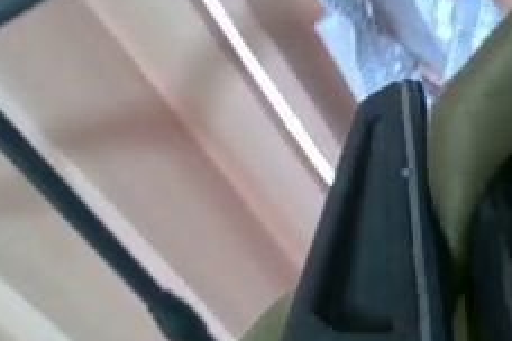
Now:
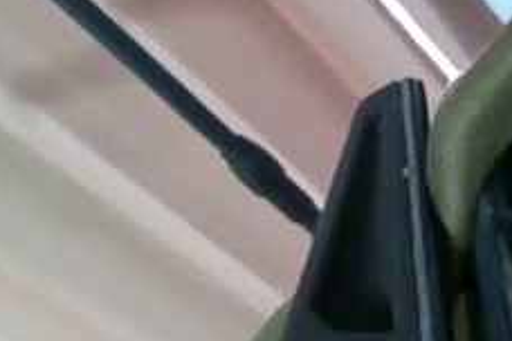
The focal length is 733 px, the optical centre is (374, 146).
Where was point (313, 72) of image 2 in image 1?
[235, 217]
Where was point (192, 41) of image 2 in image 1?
[120, 180]
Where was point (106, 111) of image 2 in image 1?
[21, 239]
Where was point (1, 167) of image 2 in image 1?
out of view
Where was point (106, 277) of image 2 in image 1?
out of view
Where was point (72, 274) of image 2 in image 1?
out of view
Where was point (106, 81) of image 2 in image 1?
[27, 211]
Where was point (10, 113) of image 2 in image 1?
out of view
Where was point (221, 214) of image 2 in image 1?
out of view
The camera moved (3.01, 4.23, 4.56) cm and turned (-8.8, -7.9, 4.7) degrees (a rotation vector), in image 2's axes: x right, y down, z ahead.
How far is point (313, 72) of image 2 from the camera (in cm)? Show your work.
Match in image 1: (235, 217)
Lens distortion: small
Without the rotation = (235, 217) rotated by (8.8, 7.9, -4.7) degrees = (340, 111)
Disparity in y = 111 - 72 = 39 px
Pixels from centre = 111 - 146 = -35 px
Depth = (focal length × move down - pixels from centre × move ahead) / disparity = (733 × 4.23 - (-35) × 4.56) / 39 = (3100.59 - (-159.6)) / 39 = 3260.19 / 39 = 83.6 cm
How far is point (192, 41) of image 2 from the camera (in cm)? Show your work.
Match in image 1: (120, 180)
Lens distortion: small
Without the rotation = (120, 180) rotated by (8.8, 7.9, -4.7) degrees = (227, 84)
Disparity in y = 84 - 41 = 43 px
Pixels from centre = 84 - 146 = -62 px
Depth = (focal length × move down - pixels from centre × move ahead) / disparity = (733 × 4.23 - (-62) × 4.56) / 43 = (3100.59 - (-282.72)) / 43 = 3383.31 / 43 = 78.7 cm
